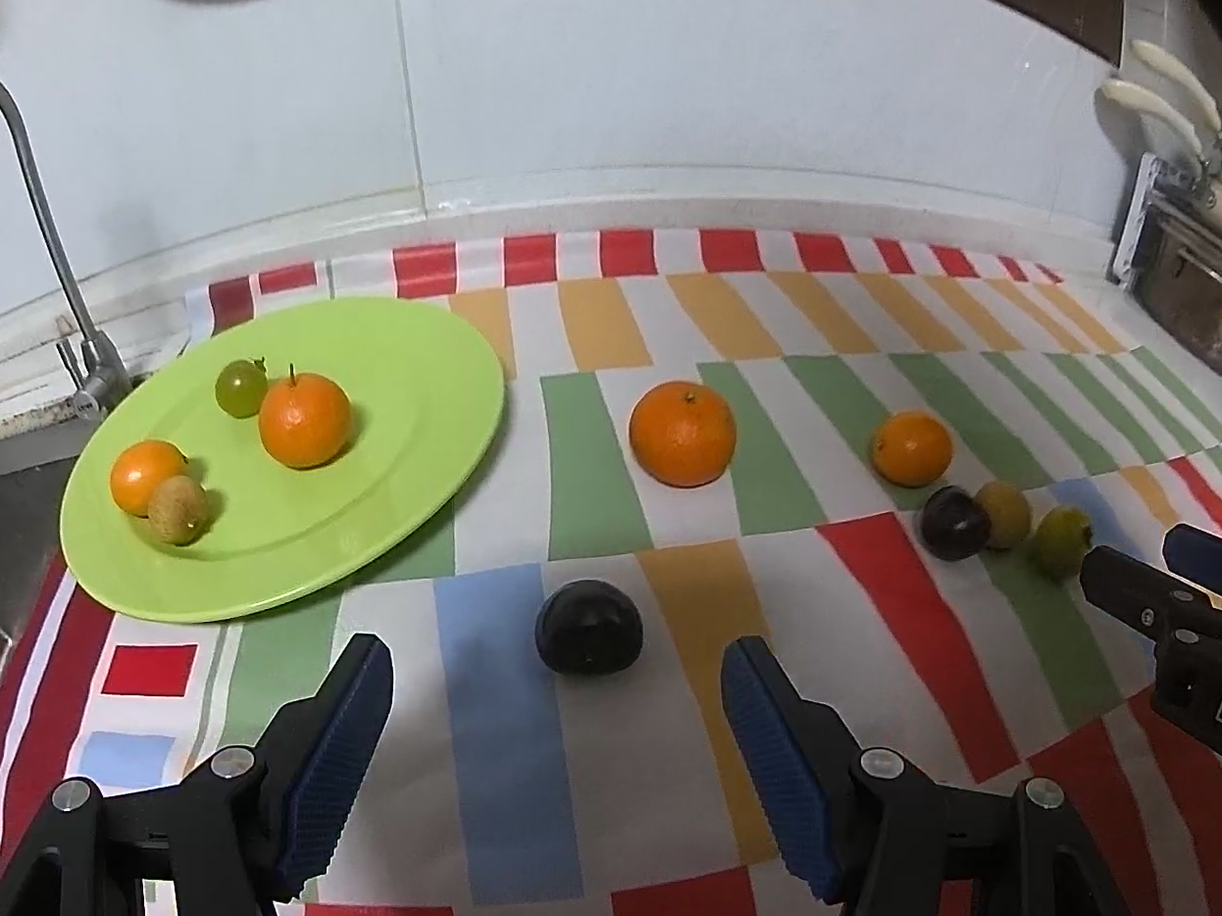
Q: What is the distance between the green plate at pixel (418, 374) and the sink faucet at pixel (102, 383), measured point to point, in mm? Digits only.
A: 213
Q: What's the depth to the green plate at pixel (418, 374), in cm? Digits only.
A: 27.7
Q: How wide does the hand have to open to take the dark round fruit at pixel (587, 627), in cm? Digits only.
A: 3.0
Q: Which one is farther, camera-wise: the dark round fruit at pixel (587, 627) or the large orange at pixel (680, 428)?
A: large orange
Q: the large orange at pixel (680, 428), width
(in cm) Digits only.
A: 4.0
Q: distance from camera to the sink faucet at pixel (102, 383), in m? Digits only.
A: 0.289
